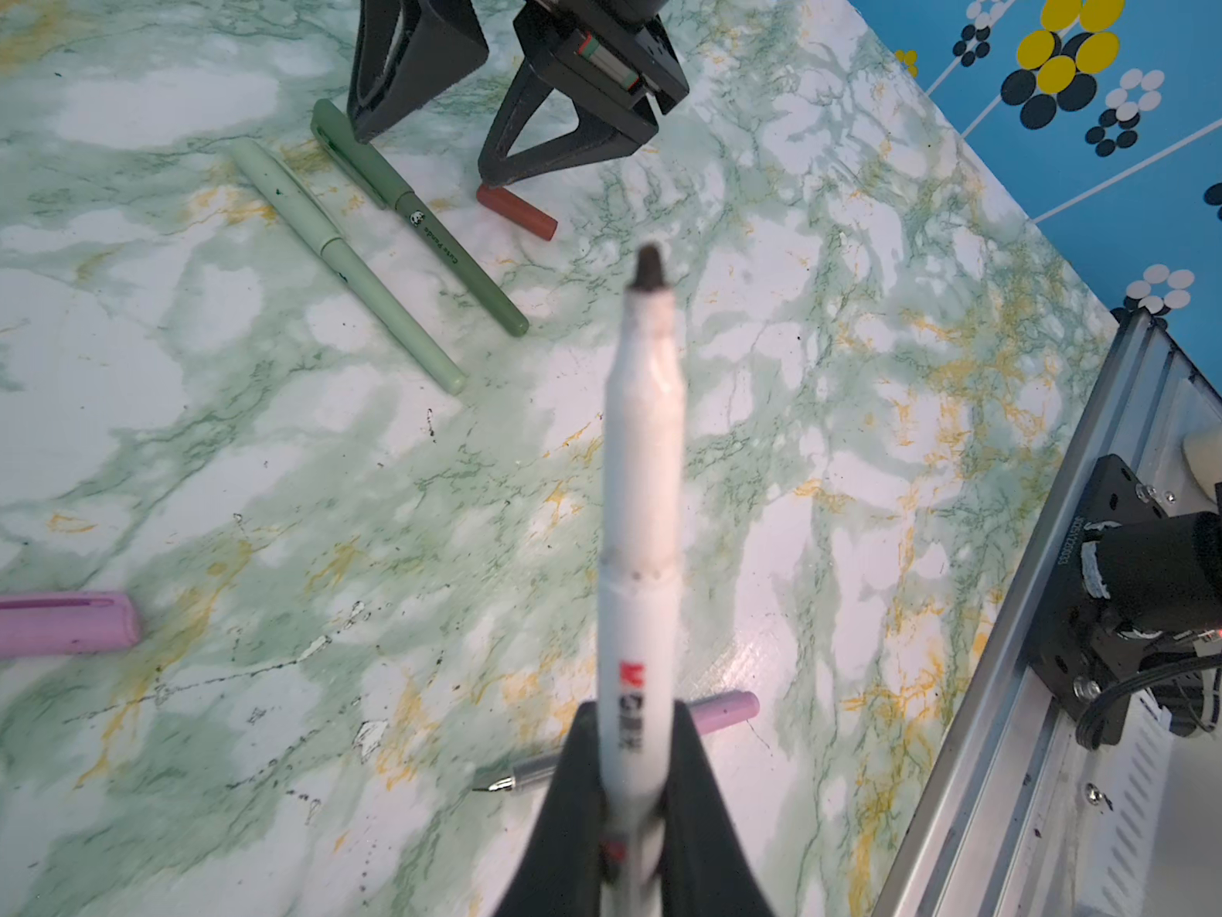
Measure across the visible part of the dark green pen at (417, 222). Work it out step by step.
Physical size ≈ 13.7 cm
Opposite edges: (313, 110), (521, 334)
Apparent size = sqrt((521 - 313)^2 + (334 - 110)^2) = 306 px
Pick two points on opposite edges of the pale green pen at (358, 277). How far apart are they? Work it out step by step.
Physical size ≈ 13.8 cm
Opposite edges: (239, 139), (457, 392)
Apparent size = sqrt((457 - 239)^2 + (392 - 139)^2) = 334 px
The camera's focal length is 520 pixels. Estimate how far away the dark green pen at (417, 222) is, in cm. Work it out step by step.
Depth = focal length * physical size / apparent size = 520 * 13.7 / 306 = 23.3 cm
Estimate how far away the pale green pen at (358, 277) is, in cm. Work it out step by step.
Depth = focal length * physical size / apparent size = 520 * 13.8 / 334 = 21.5 cm
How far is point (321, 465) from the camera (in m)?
0.20
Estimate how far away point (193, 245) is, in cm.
21.4
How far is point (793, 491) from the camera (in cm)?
28.5
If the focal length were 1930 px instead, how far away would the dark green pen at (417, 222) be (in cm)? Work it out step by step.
Depth = focal length * physical size / apparent size = 1930 * 13.7 / 306 = 86.4 cm
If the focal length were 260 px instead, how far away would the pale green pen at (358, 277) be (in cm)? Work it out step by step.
Depth = focal length * physical size / apparent size = 260 * 13.8 / 334 = 10.7 cm
